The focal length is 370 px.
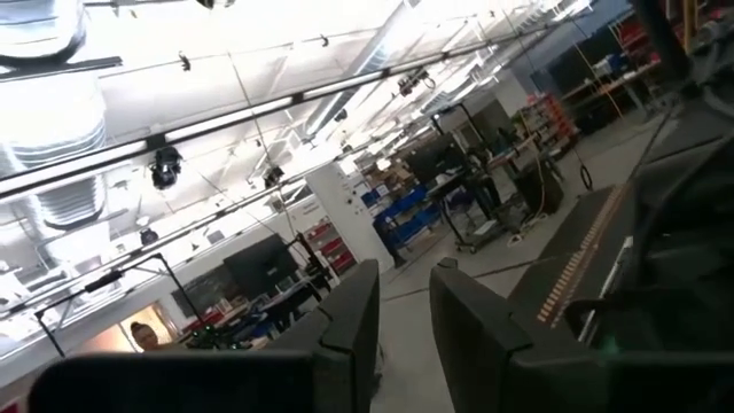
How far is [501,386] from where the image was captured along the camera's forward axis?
0.209 ft

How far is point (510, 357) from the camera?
0.198 ft

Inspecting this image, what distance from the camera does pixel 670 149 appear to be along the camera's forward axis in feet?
0.88

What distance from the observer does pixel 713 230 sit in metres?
0.22

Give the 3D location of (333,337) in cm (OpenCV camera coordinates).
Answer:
(-0.6, 2.1, 6.2)

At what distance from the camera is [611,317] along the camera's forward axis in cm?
61.6

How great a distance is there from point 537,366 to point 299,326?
0.129ft

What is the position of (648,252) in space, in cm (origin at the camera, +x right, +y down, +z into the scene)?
(17.5, 2.7, 23.1)

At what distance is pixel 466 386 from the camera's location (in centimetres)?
7.9

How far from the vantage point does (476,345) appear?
74 millimetres

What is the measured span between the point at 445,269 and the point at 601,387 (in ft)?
0.19

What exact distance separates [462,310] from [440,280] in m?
0.01

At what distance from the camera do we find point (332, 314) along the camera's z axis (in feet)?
0.23

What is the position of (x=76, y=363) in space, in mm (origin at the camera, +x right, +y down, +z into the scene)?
(-27, 14, 34)

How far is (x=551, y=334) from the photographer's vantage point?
0.06m

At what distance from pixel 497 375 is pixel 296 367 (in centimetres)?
4.5
